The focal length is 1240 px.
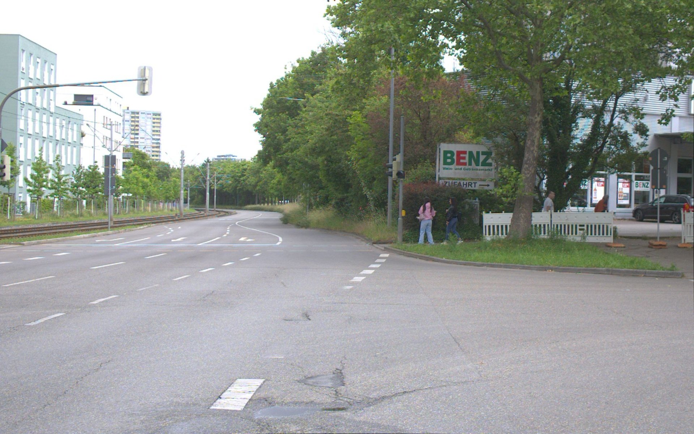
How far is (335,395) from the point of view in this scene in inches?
382

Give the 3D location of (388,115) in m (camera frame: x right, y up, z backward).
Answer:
(1.77, 3.92, -50.06)

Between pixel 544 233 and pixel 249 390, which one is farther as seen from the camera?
pixel 544 233

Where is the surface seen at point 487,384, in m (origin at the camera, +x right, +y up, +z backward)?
(1.19, -1.43, -10.37)

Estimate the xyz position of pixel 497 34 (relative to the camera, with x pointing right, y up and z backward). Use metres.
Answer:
(5.05, 5.86, -41.09)

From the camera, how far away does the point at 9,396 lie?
9466mm

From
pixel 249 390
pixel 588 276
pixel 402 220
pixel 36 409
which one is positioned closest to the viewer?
pixel 36 409

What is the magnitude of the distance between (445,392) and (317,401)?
1139 millimetres

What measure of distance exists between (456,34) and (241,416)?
101 feet

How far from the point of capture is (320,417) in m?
8.79

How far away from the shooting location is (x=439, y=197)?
40.9 metres

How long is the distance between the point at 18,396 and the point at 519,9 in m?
30.8

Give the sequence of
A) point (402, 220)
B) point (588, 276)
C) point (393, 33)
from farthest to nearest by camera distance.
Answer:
point (402, 220), point (393, 33), point (588, 276)

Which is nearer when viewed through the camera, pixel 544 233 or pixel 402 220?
pixel 544 233

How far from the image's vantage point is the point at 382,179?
53227 millimetres

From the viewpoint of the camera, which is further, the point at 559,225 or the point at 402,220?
the point at 402,220

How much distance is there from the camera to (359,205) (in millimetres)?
67925

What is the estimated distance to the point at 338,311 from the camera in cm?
1730

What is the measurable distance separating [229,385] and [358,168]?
46.3m

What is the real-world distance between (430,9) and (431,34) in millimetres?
2493

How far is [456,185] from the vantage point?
44313 mm

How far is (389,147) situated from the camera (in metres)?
54.0

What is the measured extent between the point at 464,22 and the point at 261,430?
30.1m
